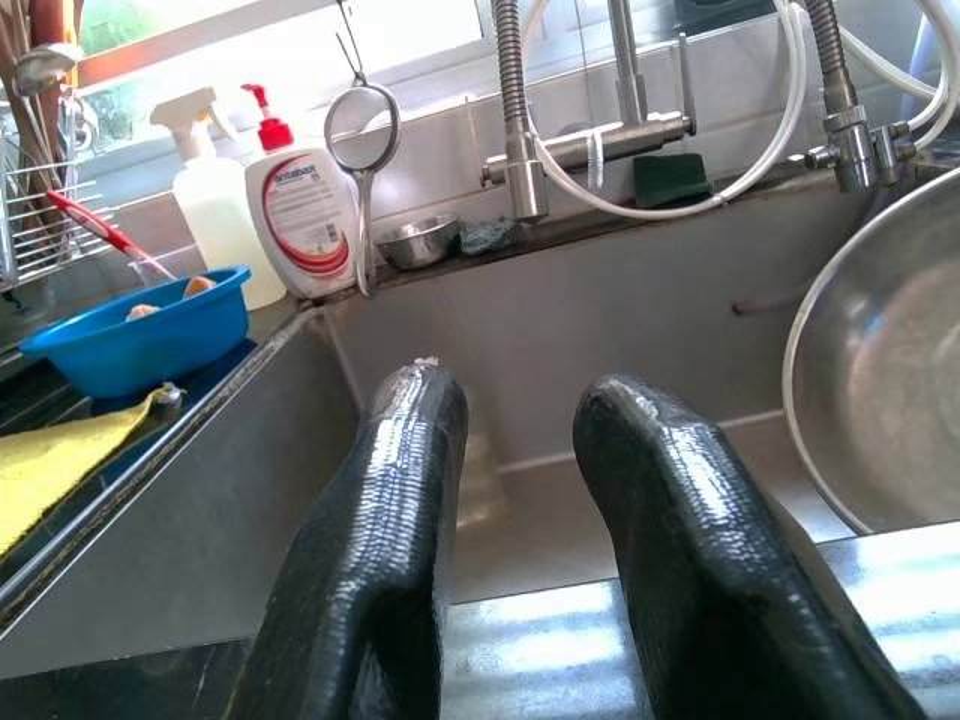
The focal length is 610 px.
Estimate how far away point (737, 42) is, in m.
0.502
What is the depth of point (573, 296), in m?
0.545
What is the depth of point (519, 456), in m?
0.610
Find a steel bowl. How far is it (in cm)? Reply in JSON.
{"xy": [422, 243], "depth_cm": 53.8}
